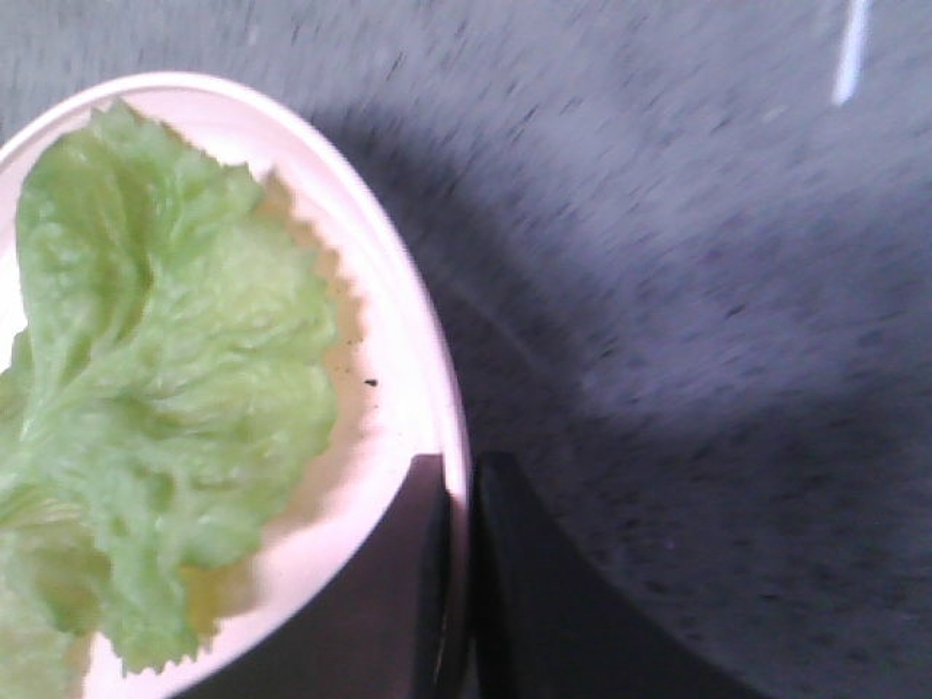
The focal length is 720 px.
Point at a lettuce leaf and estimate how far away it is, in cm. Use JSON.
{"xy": [169, 407], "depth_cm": 15.7}
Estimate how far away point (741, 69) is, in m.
0.179
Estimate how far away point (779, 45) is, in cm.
17.8
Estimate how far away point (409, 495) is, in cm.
9.9
